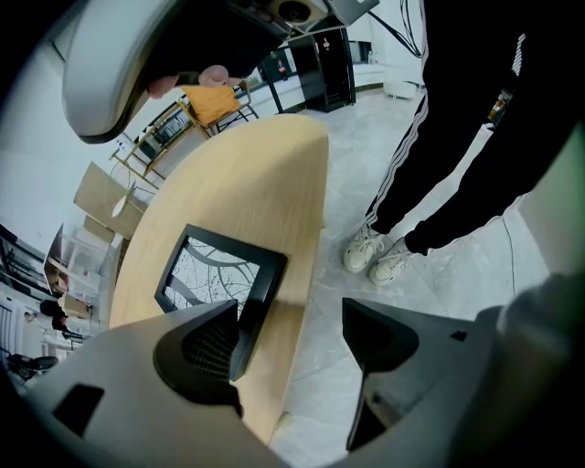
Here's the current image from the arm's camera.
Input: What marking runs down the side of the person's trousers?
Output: Pale stripes run down the side of the dark trousers.
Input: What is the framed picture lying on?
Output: A light wooden tabletop
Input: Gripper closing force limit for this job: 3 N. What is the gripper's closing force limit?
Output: The closing force limit is 3 N.
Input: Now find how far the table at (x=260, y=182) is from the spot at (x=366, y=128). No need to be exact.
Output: ~118 cm
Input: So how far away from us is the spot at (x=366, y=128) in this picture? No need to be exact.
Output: It's roughly 85 cm from the lens.
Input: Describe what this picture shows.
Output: A gripper's jaws reach toward a black-framed picture on a light wooden table, while a person in dark trousers and pale shoes stands nearby in a bright room.
